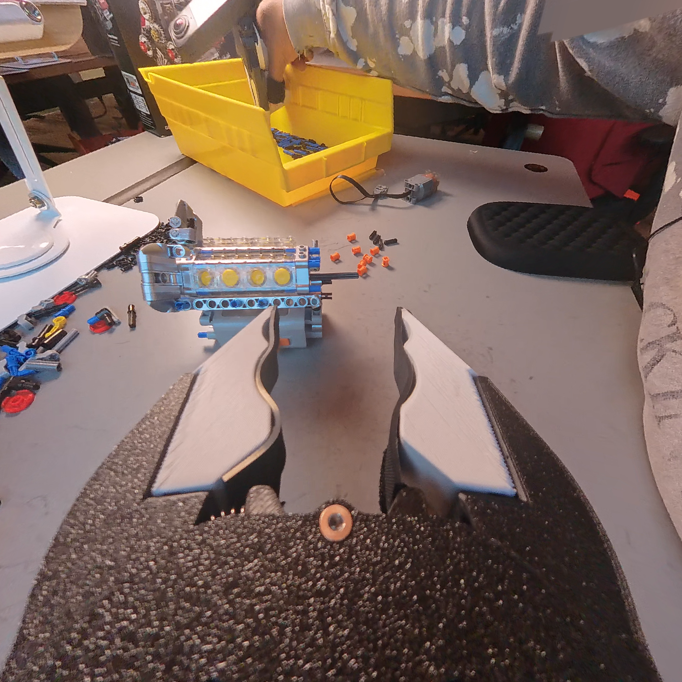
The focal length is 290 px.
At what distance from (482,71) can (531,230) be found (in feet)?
0.680

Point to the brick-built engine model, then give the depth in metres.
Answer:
(236, 280), 0.177 metres

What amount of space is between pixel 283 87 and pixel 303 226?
0.273 metres

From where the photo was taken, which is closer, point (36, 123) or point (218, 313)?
point (218, 313)

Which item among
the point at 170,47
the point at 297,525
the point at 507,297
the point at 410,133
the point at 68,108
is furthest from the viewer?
the point at 68,108

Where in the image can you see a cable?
(389, 195)

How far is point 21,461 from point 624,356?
0.423m

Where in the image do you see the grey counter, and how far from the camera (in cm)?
(461, 332), 24.2 cm

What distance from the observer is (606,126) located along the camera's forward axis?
2.297 feet

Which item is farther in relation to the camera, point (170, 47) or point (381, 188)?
point (170, 47)

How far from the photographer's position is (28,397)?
0.190 metres

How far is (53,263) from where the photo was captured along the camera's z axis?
0.277 meters

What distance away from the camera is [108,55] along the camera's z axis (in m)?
1.347

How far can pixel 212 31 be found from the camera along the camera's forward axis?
0.355 meters

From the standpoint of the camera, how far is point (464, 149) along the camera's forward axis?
0.525 meters

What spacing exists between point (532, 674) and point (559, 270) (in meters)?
0.338

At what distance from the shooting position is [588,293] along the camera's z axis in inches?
10.94

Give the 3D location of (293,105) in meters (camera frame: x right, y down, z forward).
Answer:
(-0.082, -0.404, 0.491)

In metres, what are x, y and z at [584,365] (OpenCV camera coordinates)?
(0.190, 0.019, 0.223)

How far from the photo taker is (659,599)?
13.6 centimetres
